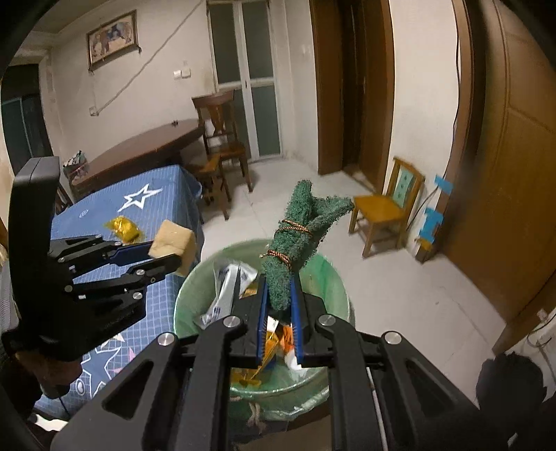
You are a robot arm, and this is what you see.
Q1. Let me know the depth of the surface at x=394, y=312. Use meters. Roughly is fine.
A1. I'd estimate 0.88 meters.

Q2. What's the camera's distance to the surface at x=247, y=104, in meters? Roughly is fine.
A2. 1.99 meters, roughly.

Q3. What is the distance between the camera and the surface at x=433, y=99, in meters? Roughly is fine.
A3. It's 0.66 meters away.

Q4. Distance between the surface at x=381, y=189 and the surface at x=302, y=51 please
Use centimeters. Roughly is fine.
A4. Estimated: 148 centimeters.

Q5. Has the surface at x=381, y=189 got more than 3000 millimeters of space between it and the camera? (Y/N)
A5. N

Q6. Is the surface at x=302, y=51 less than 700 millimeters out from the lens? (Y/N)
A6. N

